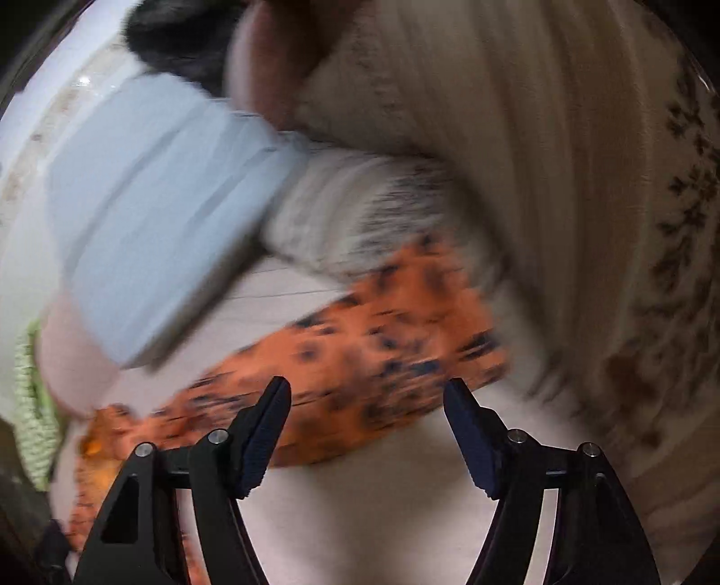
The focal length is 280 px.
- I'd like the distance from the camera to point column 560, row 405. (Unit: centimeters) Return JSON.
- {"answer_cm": 15.1}
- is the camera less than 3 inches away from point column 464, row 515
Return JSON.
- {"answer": false}
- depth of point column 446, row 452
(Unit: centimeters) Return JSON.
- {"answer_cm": 17.8}
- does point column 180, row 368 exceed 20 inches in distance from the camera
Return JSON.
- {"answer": false}
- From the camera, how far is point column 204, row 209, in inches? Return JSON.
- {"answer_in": 10.7}
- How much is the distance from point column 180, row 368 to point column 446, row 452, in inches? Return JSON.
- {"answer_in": 13.7}
